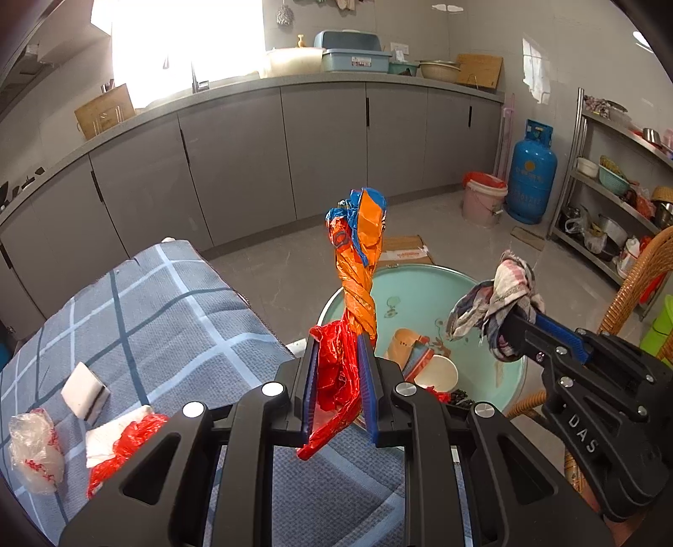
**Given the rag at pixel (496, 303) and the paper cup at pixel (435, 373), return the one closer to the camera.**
rag

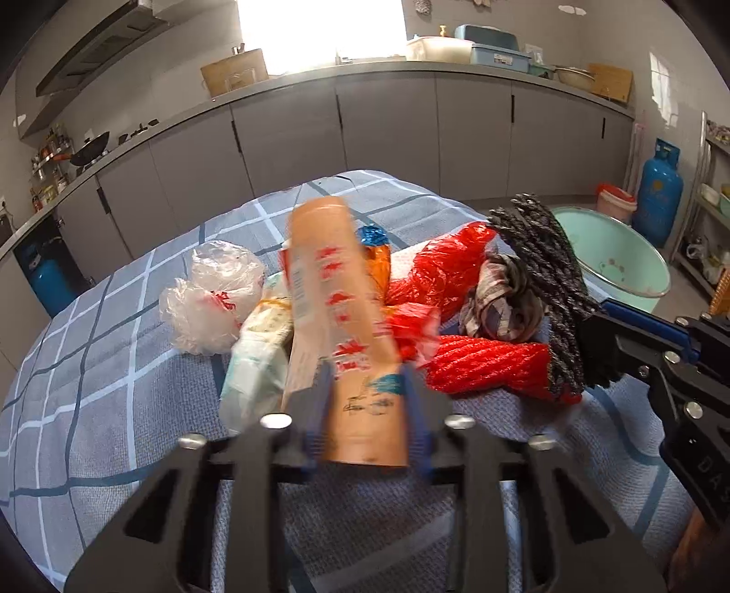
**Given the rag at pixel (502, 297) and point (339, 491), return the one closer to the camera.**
point (339, 491)

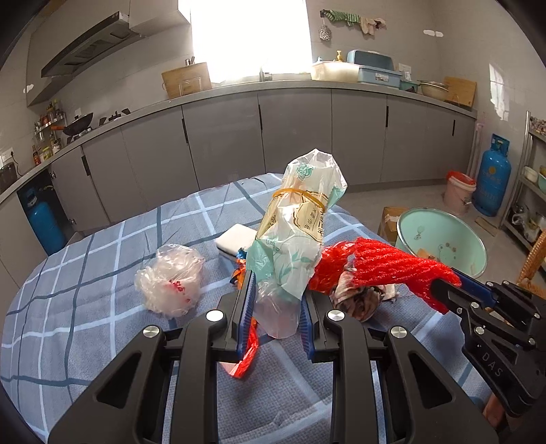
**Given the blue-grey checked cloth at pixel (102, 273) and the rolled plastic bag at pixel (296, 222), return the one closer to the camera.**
rolled plastic bag

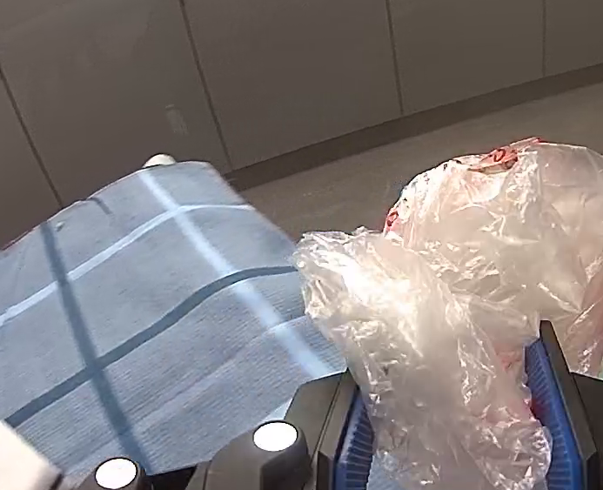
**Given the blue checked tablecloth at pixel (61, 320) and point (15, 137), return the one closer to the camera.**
blue checked tablecloth at pixel (61, 320)

